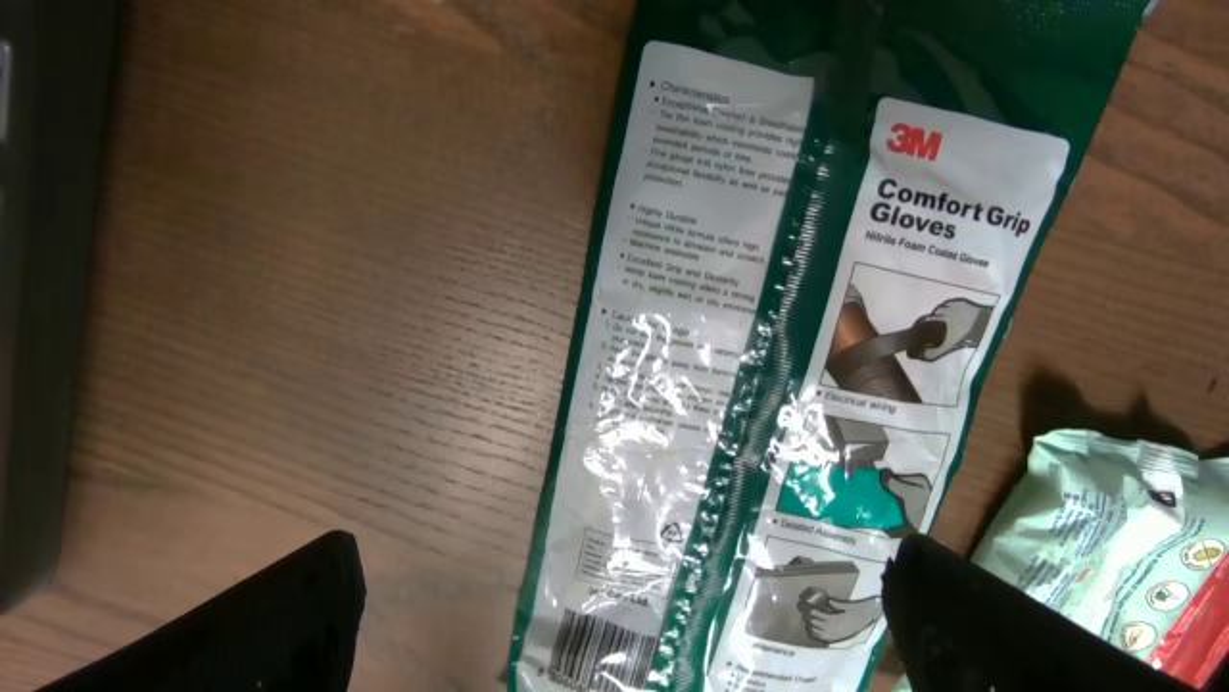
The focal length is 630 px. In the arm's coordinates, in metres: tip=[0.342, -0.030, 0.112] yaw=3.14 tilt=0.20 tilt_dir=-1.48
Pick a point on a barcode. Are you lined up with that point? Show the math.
Barcode: at (600, 654)
Where the gripper would land: (623, 366)
Gap right in the picture ≈ -0.008 m
Gap up in the picture ≈ -0.110 m
Picture right, in the arm's axes = (cos(yaw), sin(yaw)) = (cos(3.14), sin(3.14)) = (-1.000, 0.002)
Picture up, in the arm's axes = (-sin(yaw), cos(yaw)) = (-0.002, -1.000)
Move = gap right * picture right + gap up * picture up = -0.008 * (-1.000, 0.002) + (-0.110) * (-0.002, -1.000) = (0.008, 0.110) m
Goal = tip + move = (0.342, -0.030) + (0.008, 0.110) = (0.350, 0.080) m
Length of the move = sqrt(0.008^2 + 0.110^2) = 0.110 m
Lined up (within 0.02 m)? 0.110 >= 0.02, so no
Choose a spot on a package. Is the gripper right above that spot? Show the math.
Package: at (851, 137)
Where the gripper would land: (623, 366)
Gap right in the picture ≈ 0.064 m
Gap up in the picture ≈ 0.071 m
Picture right, in the arm's axes = (cos(yaw), sin(yaw)) = (cos(3.14), sin(3.14)) = (-1.000, 0.002)
Picture up, in the arm's axes = (-sin(yaw), cos(yaw)) = (-0.002, -1.000)
Move = gap right * picture right + gap up * picture up = 0.064 * (-1.000, 0.002) + 0.071 * (-0.002, -1.000) = (-0.064, -0.071) m
Goal = tip + move = (0.342, -0.030) + (-0.064, -0.071) = (0.278, -0.101) m
Length of the move = sqrt((-0.064)^2 + (-0.071)^2) = 0.096 m
Lined up (within 0.02 m)? 0.096 >= 0.02, so no
